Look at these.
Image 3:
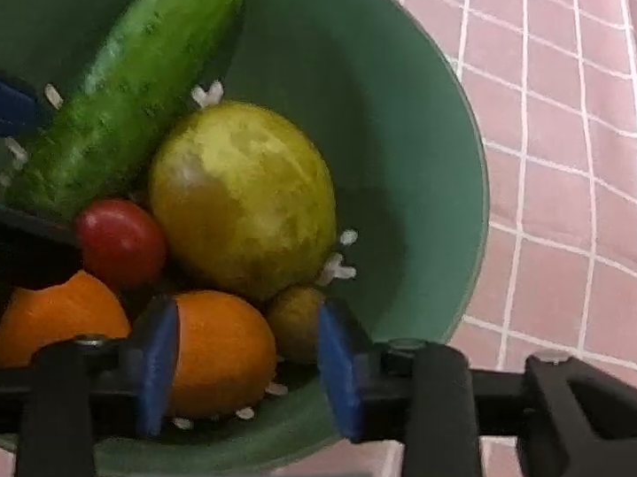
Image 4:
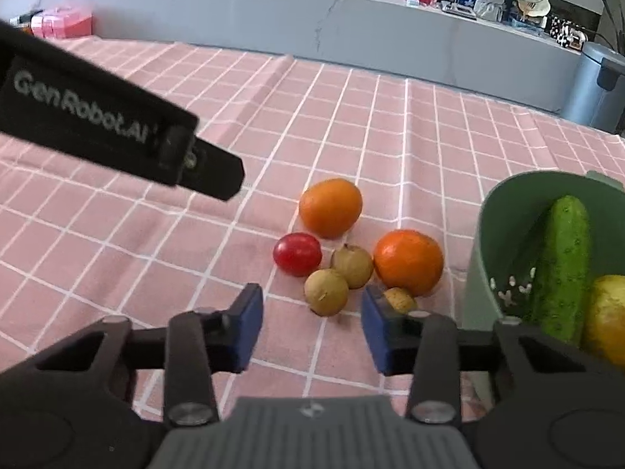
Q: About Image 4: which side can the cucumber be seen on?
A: right
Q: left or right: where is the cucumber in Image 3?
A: left
